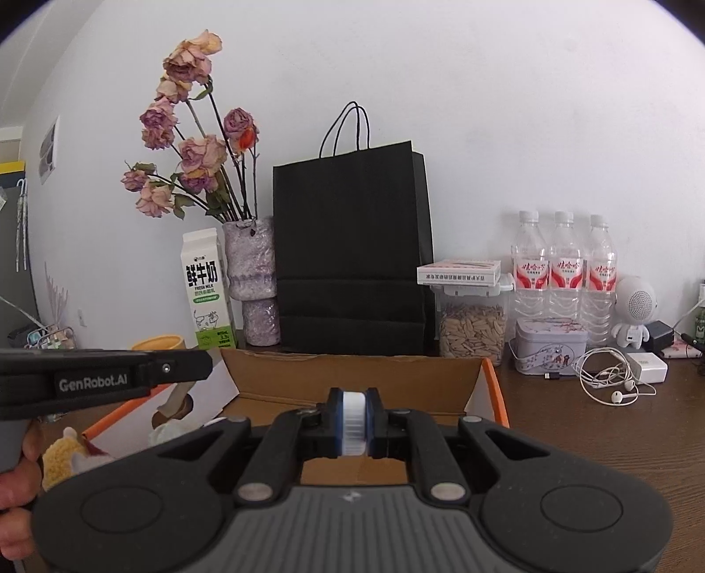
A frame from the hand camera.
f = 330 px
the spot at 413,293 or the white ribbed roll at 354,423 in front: white ribbed roll at 354,423
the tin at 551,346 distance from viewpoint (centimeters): 39.0
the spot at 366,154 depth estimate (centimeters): 44.6
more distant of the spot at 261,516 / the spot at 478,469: spot at 478,469
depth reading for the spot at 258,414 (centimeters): 37.6
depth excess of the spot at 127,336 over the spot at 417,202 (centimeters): 59.7
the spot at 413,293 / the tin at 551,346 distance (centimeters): 21.3
